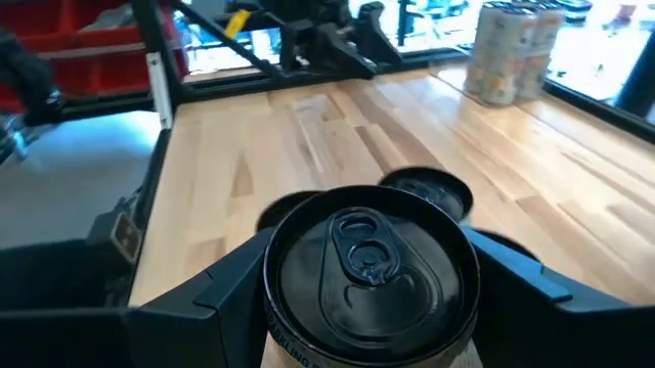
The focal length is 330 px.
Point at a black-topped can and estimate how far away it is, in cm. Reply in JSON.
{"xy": [372, 270], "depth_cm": 8.6}
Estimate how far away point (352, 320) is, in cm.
7.8
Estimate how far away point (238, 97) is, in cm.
71.5
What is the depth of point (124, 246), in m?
0.34
